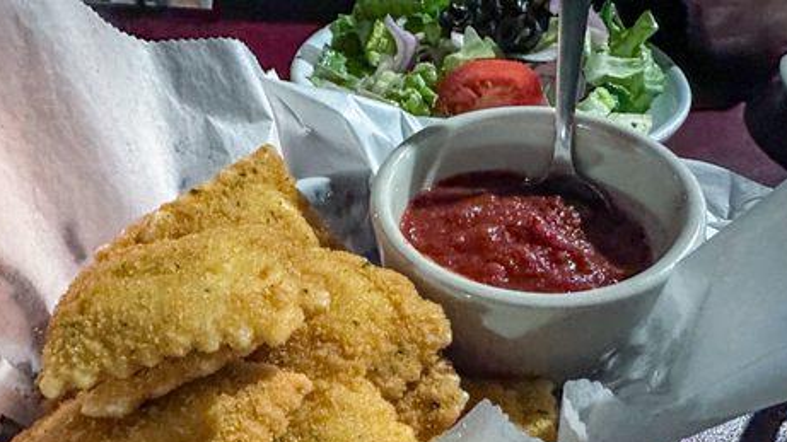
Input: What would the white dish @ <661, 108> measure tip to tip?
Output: 5.6 in
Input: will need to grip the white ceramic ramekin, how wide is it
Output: 3.2 in
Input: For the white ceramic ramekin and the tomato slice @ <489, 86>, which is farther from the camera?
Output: the tomato slice
